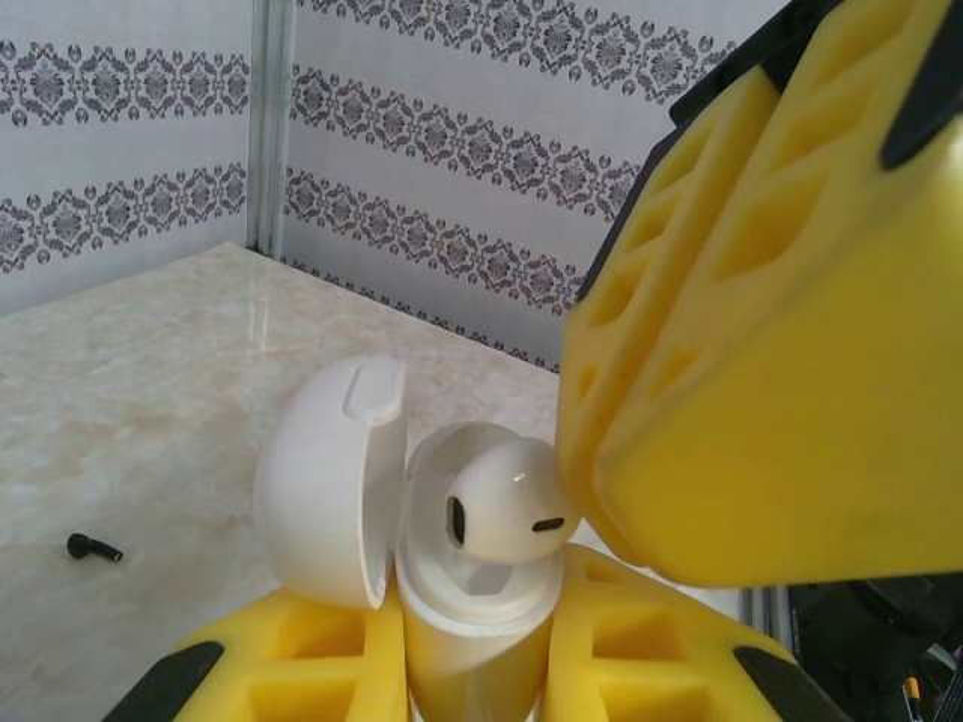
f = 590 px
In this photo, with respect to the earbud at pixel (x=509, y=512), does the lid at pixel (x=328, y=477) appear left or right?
left
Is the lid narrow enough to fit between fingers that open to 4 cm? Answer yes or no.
Yes.
